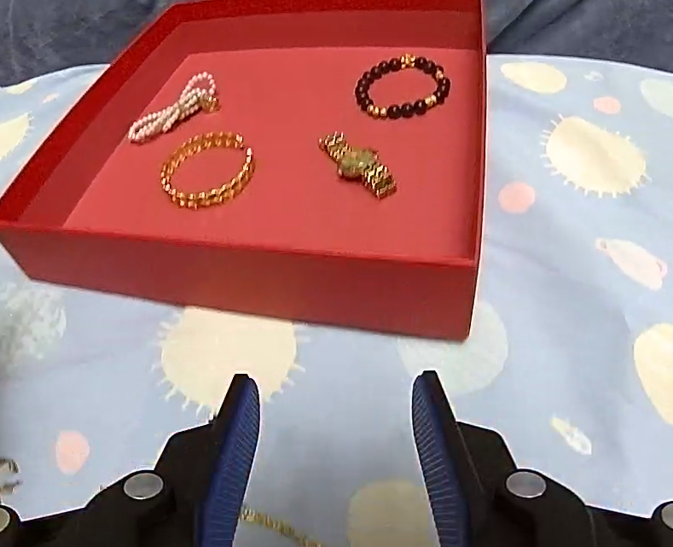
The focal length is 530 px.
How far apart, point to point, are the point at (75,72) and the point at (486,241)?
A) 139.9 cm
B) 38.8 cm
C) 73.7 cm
B)
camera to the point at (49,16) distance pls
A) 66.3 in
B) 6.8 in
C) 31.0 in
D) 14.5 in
C)
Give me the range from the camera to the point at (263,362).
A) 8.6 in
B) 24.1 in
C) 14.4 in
A)
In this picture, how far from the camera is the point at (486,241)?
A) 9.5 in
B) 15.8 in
A)
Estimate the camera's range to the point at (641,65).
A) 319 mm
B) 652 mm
B)
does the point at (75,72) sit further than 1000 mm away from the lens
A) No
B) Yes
A)
